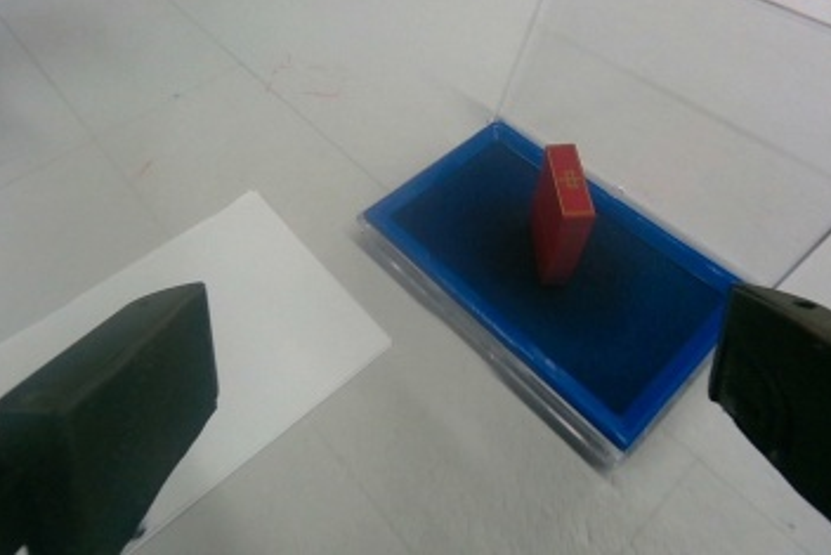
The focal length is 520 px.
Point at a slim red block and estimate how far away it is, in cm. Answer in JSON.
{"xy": [563, 213], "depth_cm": 16.2}
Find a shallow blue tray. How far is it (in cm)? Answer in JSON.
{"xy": [600, 343], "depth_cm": 18.2}
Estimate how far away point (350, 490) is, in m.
0.17
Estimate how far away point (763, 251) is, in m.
0.22
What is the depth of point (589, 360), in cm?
17.9
